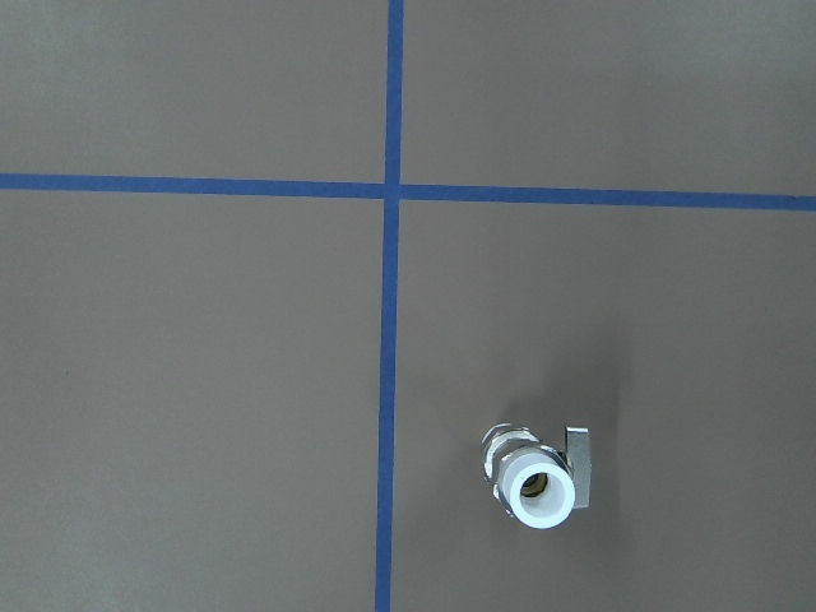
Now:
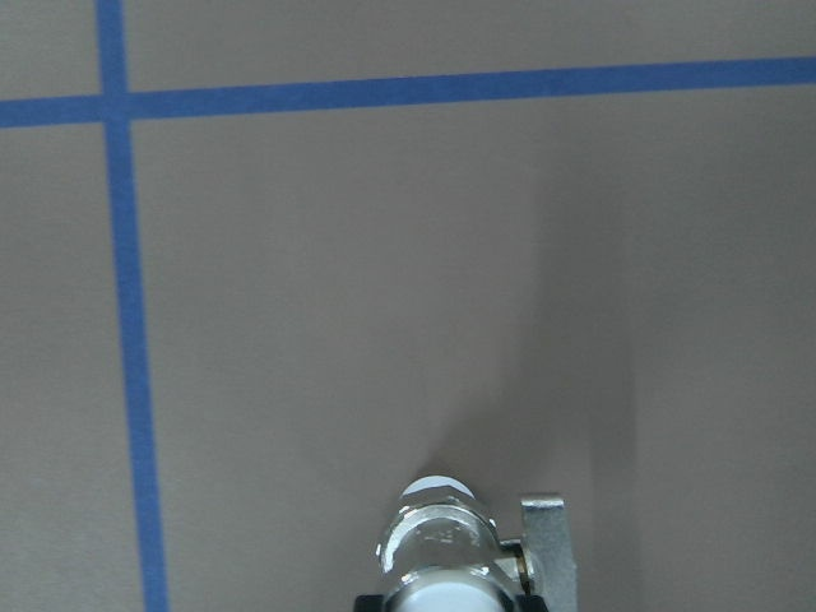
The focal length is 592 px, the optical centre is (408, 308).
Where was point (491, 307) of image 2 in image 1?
[642, 321]
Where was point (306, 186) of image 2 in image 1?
[535, 241]
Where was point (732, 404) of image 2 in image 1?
[793, 392]
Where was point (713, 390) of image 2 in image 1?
[781, 382]
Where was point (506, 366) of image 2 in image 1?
[650, 359]
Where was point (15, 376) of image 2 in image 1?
[349, 346]
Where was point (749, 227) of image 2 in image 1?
[803, 280]
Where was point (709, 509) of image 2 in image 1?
[778, 461]
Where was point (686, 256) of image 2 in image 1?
[764, 296]
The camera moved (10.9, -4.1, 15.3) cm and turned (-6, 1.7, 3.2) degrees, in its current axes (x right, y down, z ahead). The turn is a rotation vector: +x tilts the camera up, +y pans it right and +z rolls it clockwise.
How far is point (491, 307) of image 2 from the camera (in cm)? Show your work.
In image 1: (642, 321)
Lens distortion: small
With the camera's turn undone = (642, 321) rotated by (6, -1.7, -3.2) degrees = (622, 247)
Parallax in x = 622 - 491 = 131 px
Pixels from centre = 622 - 408 = 214 px
Depth = (focal length * move right - pixels from centre * move ahead) / parallax = (592 * 10.9 - 214 * 15.3) / 131 = (6452.8 - 3274.2) / 131 = 3178.6 / 131 = 24.3 cm
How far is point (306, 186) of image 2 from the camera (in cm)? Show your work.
In image 1: (535, 241)
Lens distortion: small
With the camera's turn undone = (535, 241) rotated by (6, -1.7, -3.2) degrees = (513, 171)
Parallax in x = 513 - 306 = 207 px
Pixels from centre = 513 - 408 = 105 px
Depth = (focal length * move right - pixels from centre * move ahead) / parallax = (592 * 10.9 - 105 * 15.3) / 207 = (6452.8 - 1606.5) / 207 = 4846.3 / 207 = 23.4 cm
